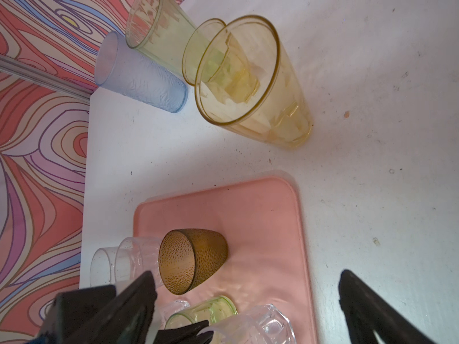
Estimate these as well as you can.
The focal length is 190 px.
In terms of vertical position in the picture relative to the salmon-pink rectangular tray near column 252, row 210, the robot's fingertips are further down.
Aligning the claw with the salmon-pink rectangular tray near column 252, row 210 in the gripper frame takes 0.6 inches right and 3.5 inches down.
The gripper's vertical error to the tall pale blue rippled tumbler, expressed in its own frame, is 3.1 inches up.
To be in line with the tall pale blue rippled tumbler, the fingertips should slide 7.0 inches left.
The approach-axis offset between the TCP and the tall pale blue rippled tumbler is 10.8 inches.
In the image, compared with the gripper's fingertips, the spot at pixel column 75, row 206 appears higher.
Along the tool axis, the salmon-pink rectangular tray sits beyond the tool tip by 6.6 inches.
